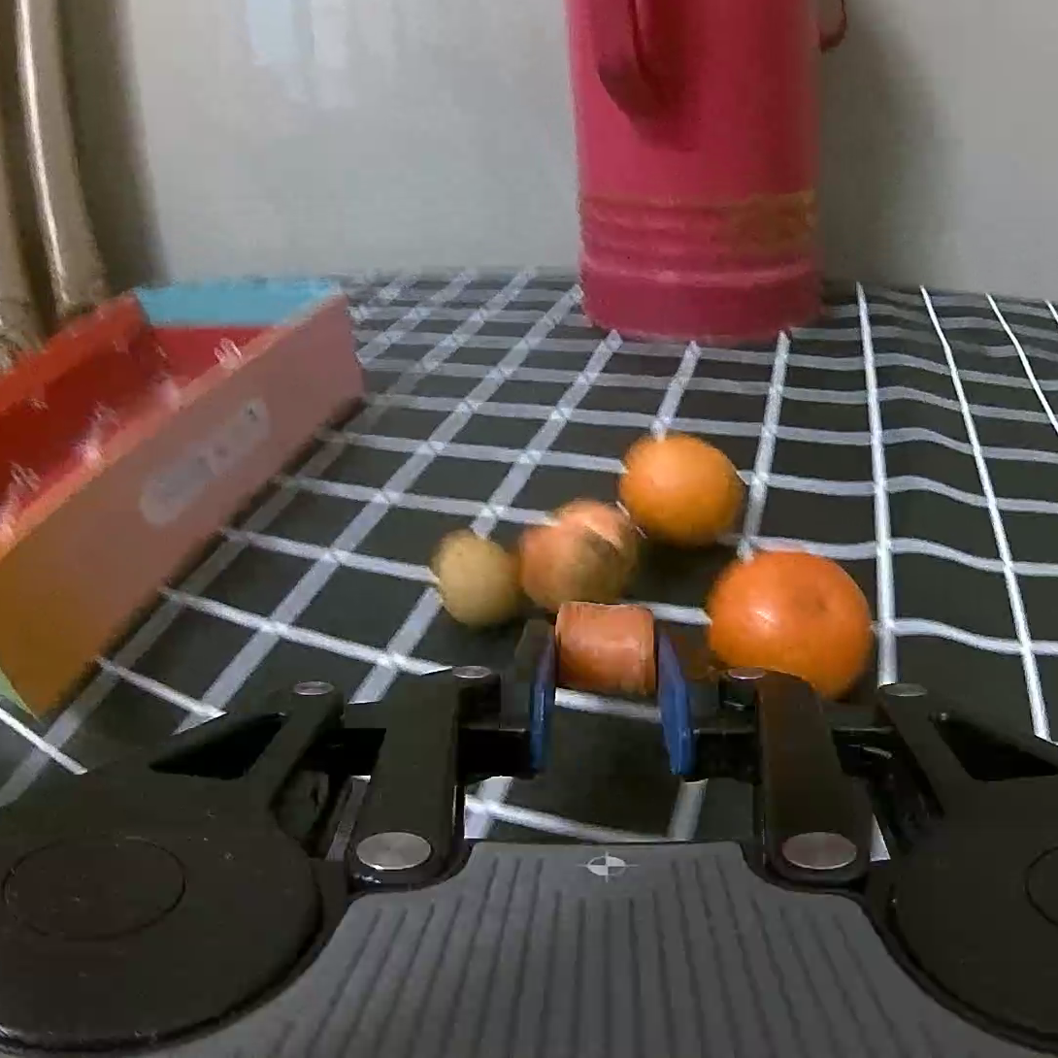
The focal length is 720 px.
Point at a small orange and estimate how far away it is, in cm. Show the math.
Position in the image: (680, 485)
Edge pixels: (623, 473), (741, 507)
Apparent size = sqrt((741 - 623)^2 + (507 - 473)^2) = 123 px
True size ≈ 3.9 cm
Distance = focal length * true size / apparent size = 720 * 3.9 / 123 = 22.8 cm
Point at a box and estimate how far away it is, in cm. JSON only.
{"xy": [98, 464], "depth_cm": 19.8}
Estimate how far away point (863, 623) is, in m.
0.168
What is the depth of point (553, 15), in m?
0.452
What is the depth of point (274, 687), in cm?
19.4
